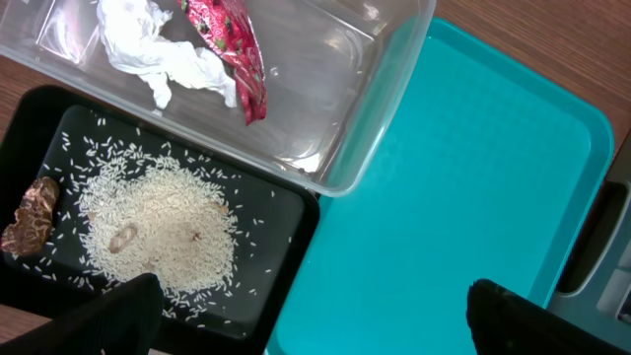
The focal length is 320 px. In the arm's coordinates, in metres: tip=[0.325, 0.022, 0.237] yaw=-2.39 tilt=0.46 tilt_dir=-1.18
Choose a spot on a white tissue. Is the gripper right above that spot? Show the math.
White tissue: pixel (161, 59)
Spot straight below the gripper: (276, 203)
Error right in the image ≈ -0.103 m
Error up in the image ≈ 0.130 m
Image right, in the arm's axes = (cos(yaw), sin(yaw)) = (cos(-2.39), sin(-2.39)) = (-0.731, -0.683)
Image up, in the arm's axes = (-sin(yaw), cos(yaw)) = (0.683, -0.731)
Move = error right * image right + error up * image up = -0.103 * (-0.731, -0.683) + 0.130 * (0.683, -0.731) = (0.164, -0.025) m
New position = tip + move = (0.325, 0.022) + (0.164, -0.025) = (0.489, -0.003) m
Distance to move = sqrt(0.164^2 + (-0.025)^2) = 0.166 m
Lined up (within 0.02 m)? 0.166 >= 0.02, so no
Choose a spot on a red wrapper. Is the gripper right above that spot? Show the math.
Red wrapper: pixel (218, 16)
Spot straight below the gripper: (276, 203)
Error right in the image ≈ -0.055 m
Error up in the image ≈ 0.171 m
Image right, in the arm's axes = (cos(yaw), sin(yaw)) = (cos(-2.39), sin(-2.39)) = (-0.731, -0.683)
Image up, in the arm's axes = (-sin(yaw), cos(yaw)) = (0.683, -0.731)
Move = error right * image right + error up * image up = -0.055 * (-0.731, -0.683) + 0.171 * (0.683, -0.731) = (0.157, -0.087) m
New position = tip + move = (0.325, 0.022) + (0.157, -0.087) = (0.482, -0.065) m
Distance to move = sqrt(0.157^2 + (-0.087)^2) = 0.179 m
Lined up (within 0.02 m)? 0.179 >= 0.02, so no
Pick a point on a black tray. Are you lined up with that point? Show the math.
Black tray: pixel (49, 113)
Spot straight below the gripper: (276, 203)
Error right in the image ≈ -0.206 m
Error up in the image ≈ 0.083 m
Image right, in the arm's axes = (cos(yaw), sin(yaw)) = (cos(-2.39), sin(-2.39)) = (-0.731, -0.683)
Image up, in the arm's axes = (-sin(yaw), cos(yaw)) = (0.683, -0.731)
Move = error right * image right + error up * image up = -0.206 * (-0.731, -0.683) + 0.083 * (0.683, -0.731) = (0.207, 0.080) m
New position = tip + move = (0.325, 0.022) + (0.207, 0.080) = (0.532, 0.102) m
Distance to move = sqrt(0.207^2 + 0.080^2) = 0.222 m
Lined up (within 0.02 m)? 0.222 >= 0.02, so no
